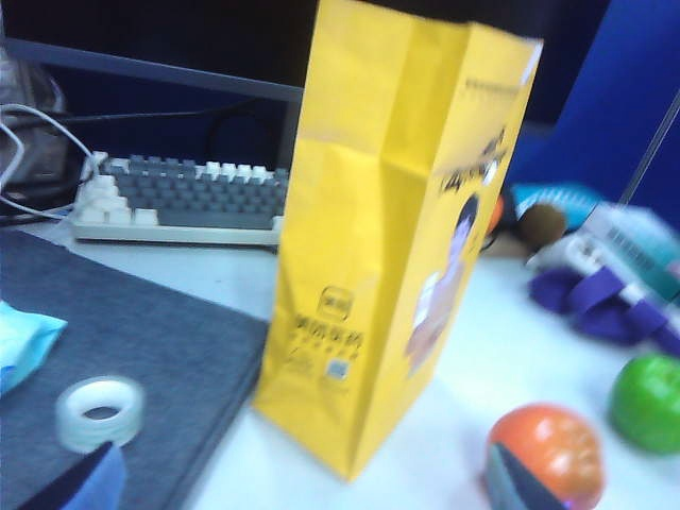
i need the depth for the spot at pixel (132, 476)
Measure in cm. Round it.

28 cm

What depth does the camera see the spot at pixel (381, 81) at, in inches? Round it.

9 in

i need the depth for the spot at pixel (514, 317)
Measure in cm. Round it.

57 cm

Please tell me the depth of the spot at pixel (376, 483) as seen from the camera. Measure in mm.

337 mm

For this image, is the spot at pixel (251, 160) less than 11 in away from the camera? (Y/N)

N

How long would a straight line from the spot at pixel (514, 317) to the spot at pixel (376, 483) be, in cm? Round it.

31 cm

